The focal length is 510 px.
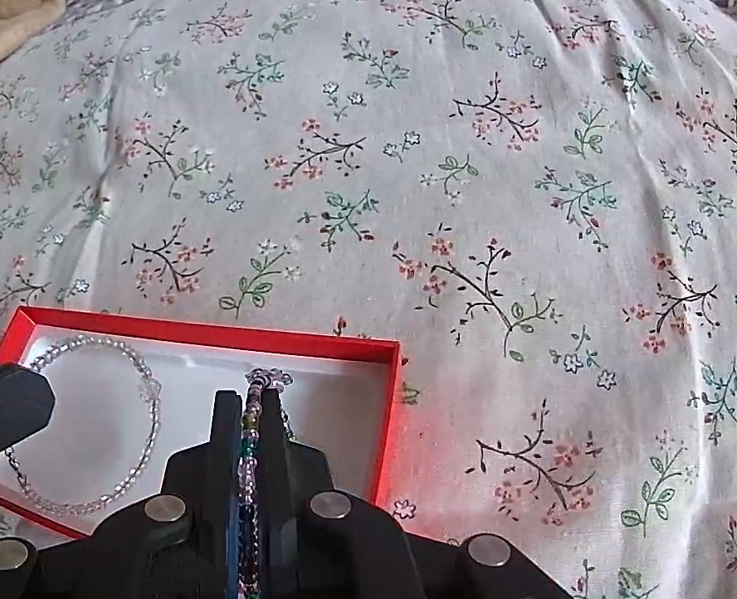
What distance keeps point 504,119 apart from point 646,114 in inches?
3.83

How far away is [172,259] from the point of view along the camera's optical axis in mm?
272

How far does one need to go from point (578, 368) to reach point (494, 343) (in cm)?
4.1

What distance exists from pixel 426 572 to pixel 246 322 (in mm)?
194

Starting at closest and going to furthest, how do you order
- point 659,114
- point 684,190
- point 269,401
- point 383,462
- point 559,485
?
point 269,401
point 383,462
point 559,485
point 684,190
point 659,114

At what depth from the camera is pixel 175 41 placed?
1.094 feet

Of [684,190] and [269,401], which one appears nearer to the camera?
[269,401]

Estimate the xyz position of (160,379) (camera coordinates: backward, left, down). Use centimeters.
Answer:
(-19.9, 8.6, 3.4)

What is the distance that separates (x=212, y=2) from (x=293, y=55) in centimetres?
11.7

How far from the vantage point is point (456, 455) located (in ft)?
0.67

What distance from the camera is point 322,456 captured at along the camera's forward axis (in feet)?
0.32

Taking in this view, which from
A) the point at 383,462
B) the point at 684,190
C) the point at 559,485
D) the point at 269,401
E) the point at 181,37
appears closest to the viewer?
the point at 269,401

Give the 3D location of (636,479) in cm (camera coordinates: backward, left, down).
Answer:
(-18.3, -11.6, 7.3)

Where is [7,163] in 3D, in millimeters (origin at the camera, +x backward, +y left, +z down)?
(-336, 294, -115)

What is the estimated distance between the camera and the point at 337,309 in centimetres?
24.8

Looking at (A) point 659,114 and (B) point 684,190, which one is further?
(A) point 659,114

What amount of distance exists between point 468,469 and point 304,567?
0.465 ft

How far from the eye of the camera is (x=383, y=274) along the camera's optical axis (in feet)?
0.83

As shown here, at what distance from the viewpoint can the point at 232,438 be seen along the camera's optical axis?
9.8cm

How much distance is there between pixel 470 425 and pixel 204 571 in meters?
0.16

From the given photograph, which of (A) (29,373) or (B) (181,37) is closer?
(A) (29,373)

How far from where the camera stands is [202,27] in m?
0.34

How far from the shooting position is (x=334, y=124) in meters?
0.30
